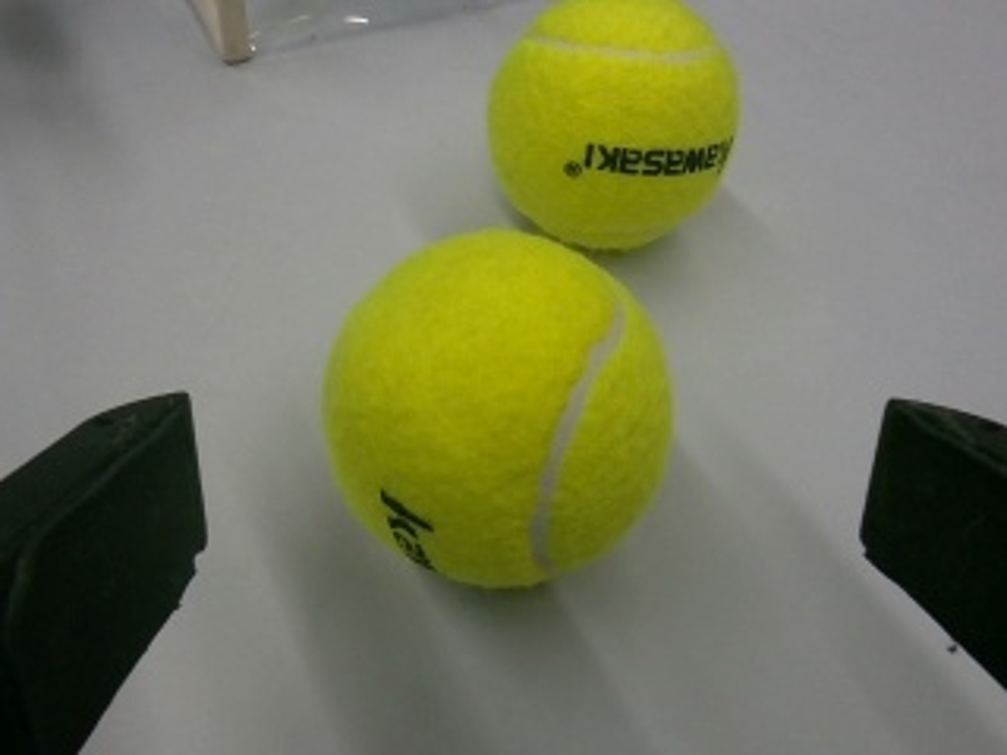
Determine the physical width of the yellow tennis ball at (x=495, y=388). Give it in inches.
2.4 in
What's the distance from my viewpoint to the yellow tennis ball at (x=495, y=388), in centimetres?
10.3 cm
